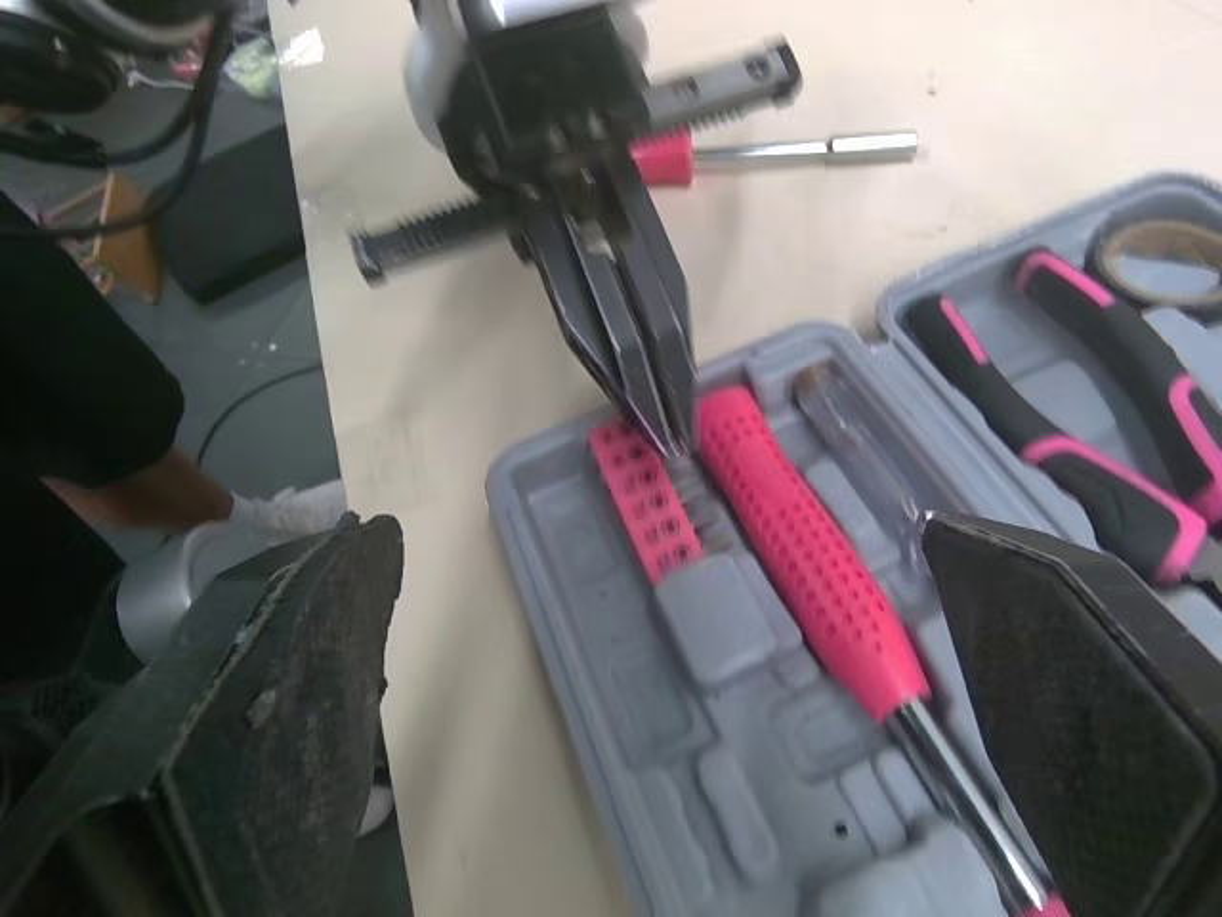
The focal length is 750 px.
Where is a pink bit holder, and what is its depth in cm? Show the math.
Location: (648, 501)
Opposite edges: (619, 510), (671, 485)
Size in the image = sqrt((671 - 619)**2 + (510 - 485)**2) = 58 px
True size ~ 1.6 cm
Distance = focal length * true size / size in the image = 750 * 1.6 / 58 = 20.7 cm
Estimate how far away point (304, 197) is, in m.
0.352
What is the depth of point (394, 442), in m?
0.262
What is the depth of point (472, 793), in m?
0.191
